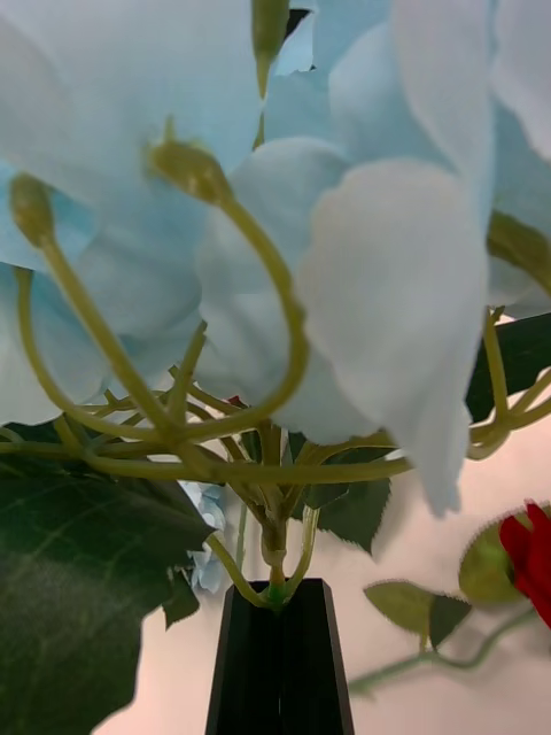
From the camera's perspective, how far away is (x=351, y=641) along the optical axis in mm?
319

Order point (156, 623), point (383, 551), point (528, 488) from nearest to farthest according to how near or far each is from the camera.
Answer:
point (528, 488) < point (383, 551) < point (156, 623)

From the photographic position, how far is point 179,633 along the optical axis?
416 mm

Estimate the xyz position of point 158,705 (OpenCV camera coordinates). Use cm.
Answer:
(-9.9, 30.2, 40.0)

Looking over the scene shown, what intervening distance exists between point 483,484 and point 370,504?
0.08 metres

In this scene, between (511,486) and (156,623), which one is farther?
(156,623)

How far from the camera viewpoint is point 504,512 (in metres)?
0.29

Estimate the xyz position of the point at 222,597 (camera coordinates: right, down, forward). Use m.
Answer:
(-0.043, 0.205, 0.402)

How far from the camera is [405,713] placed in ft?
0.93

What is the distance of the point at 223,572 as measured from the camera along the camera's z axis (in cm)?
40.9

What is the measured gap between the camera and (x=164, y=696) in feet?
1.31

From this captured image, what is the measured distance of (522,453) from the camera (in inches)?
11.76

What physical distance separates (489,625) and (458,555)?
0.139 ft

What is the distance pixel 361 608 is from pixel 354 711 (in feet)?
0.21

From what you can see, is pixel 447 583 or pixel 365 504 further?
pixel 365 504

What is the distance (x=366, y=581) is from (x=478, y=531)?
0.09 meters

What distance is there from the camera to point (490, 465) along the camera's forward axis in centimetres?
30.8

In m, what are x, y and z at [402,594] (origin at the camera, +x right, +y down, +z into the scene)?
(0.091, 0.155, 0.309)

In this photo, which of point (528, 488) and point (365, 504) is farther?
point (365, 504)

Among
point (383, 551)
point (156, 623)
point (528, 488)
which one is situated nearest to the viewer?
point (528, 488)

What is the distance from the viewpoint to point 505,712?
0.833 feet

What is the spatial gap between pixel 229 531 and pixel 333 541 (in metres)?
0.11

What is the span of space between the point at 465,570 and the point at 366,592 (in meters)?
0.07
